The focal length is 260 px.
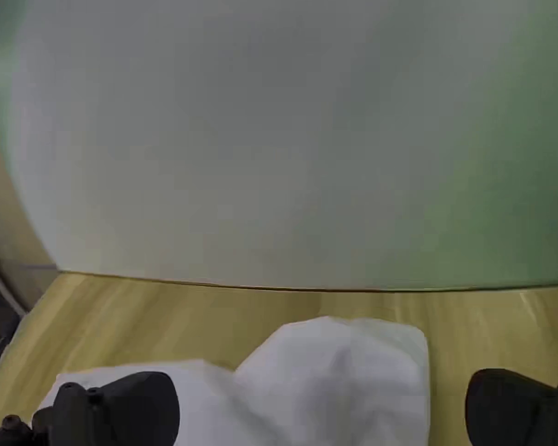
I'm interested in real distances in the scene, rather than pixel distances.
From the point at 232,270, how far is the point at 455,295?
0.250m

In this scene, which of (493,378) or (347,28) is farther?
(347,28)

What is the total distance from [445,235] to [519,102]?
13.8 cm

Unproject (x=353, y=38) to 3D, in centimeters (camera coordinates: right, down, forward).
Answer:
(4.7, -13.4, 15.3)

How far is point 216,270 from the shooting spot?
32.6 centimetres

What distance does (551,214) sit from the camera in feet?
0.504

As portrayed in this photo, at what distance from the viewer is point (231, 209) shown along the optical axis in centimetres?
26.6

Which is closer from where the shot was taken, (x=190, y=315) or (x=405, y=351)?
(x=405, y=351)

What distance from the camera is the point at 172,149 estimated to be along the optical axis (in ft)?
0.811

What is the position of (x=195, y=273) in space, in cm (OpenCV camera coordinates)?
(-11.5, 6.6, 34.2)

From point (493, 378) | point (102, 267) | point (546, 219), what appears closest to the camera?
point (493, 378)

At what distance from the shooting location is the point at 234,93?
0.660 feet

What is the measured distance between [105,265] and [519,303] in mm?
597

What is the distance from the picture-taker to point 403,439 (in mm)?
110

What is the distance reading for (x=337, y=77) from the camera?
0.564 feet

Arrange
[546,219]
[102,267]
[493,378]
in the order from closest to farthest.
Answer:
[493,378] → [546,219] → [102,267]

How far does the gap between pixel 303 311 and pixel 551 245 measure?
272 mm

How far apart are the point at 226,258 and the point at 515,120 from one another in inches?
12.69

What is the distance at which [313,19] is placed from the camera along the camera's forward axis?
154mm

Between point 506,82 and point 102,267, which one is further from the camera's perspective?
point 102,267

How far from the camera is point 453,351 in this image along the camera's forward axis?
152 millimetres

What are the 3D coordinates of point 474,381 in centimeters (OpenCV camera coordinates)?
(6.5, 5.3, 6.0)

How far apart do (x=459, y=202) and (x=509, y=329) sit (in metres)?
0.120
